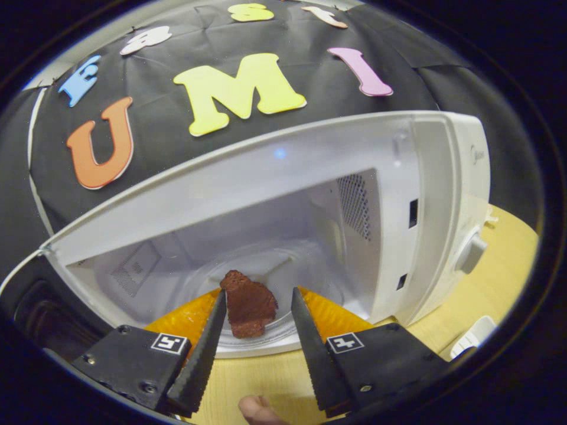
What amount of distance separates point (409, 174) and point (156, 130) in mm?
605

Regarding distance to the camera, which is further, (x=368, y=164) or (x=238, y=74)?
(x=238, y=74)

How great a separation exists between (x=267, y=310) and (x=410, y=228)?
18.4 centimetres

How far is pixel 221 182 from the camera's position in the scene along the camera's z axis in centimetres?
9.3

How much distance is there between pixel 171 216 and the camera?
3.66 inches

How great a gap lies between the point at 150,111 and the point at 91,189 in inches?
13.90

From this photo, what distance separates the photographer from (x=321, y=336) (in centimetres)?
8.0

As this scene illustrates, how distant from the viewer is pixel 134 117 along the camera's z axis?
38.1cm

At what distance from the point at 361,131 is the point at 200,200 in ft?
0.34

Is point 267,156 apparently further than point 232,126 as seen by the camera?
No

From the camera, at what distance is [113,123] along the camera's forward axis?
0.35 metres

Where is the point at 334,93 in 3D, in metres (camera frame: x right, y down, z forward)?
(0.204, -0.471, 0.531)

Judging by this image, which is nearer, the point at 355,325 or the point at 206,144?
the point at 355,325

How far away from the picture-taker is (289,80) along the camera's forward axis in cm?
48.8

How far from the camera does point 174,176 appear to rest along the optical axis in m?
0.09

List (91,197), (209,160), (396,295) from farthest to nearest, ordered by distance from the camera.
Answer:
(91,197), (396,295), (209,160)

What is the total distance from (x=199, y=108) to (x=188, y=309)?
576 mm

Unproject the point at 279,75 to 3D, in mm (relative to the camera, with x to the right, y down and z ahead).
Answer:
(15, -515, 474)

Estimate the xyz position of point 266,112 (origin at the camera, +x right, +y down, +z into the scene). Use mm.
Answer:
(-37, -342, 501)

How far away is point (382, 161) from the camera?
4.19 inches

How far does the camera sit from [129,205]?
0.279ft

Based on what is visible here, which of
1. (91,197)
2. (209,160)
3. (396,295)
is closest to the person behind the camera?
(209,160)

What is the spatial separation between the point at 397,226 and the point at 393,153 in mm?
62
